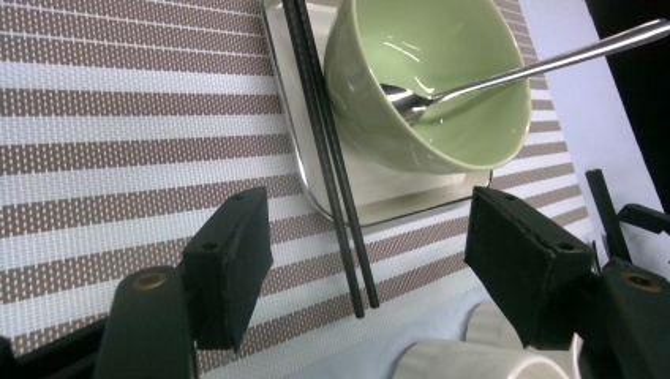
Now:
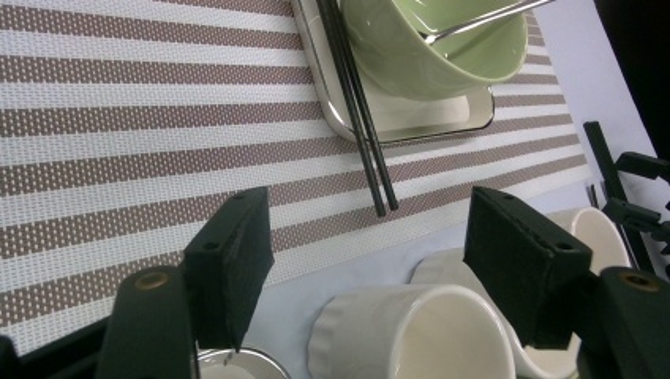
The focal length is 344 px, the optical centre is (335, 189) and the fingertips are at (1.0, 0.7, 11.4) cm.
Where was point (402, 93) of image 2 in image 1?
[387, 164]
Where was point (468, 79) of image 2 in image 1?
[457, 166]
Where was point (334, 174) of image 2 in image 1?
[310, 258]
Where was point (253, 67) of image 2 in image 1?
[229, 138]
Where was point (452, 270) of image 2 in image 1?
[439, 376]
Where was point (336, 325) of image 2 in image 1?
out of view
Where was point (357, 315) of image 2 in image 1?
out of view
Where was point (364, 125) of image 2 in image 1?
[344, 206]
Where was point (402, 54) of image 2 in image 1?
[384, 132]
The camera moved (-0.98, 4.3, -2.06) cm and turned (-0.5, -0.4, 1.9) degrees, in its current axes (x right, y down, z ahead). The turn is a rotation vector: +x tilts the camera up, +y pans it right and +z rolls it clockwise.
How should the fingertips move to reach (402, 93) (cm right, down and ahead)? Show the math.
Same point in image 1: (387, 164)
Lens distortion: small
Without the rotation = (387, 164) rotated by (0.5, 0.4, -1.9) degrees = (389, 159)
Disparity in y = 159 - 93 = 66 px
Pixels from centre = 159 - 189 = -30 px
Depth = (focal length · move down - pixels from centre · move ahead) / disparity = (344 · 4.3 - (-30) · (-2.06)) / 66 = (1479.2 - 61.8) / 66 = 1417.4 / 66 = 21.5 cm
Right of the camera = (x - centre x) · depth / focal length = (402 - 335) · 21.5 / 344 = 4.2 cm
Down from the camera = (y - centre y) · depth / focal length = (93 - 189) · 21.5 / 344 = -6.0 cm
From the fingertips = (right, down, depth) - fingertips = (4.2, -6.0, 21.5) - (1.0, 0.7, 11.4) = (3.2, -6.7, 10.1) cm
Would closing now pinch that exact spot? no
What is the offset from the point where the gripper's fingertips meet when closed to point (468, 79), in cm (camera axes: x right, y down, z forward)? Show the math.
Same point in image 1: (457, 166)
Lens distortion: small
Without the rotation = (457, 166) rotated by (0.5, 0.4, -1.9) degrees = (459, 159)
Disparity in y = 159 - 79 = 80 px
Pixels from centre = 159 - 189 = -30 px
Depth = (focal length · move down - pixels from centre · move ahead) / disparity = (344 · 4.3 - (-30) · (-2.06)) / 80 = (1479.2 - 61.8) / 80 = 1417.4 / 80 = 17.7 cm
Right of the camera = (x - centre x) · depth / focal length = (468 - 335) · 17.7 / 344 = 6.8 cm
Down from the camera = (y - centre y) · depth / focal length = (79 - 189) · 17.7 / 344 = -5.7 cm
From the fingertips = (right, down, depth) - fingertips = (6.8, -5.7, 17.7) - (1.0, 0.7, 11.4) = (5.8, -6.4, 6.3) cm
Would closing now pinch that exact spot? no
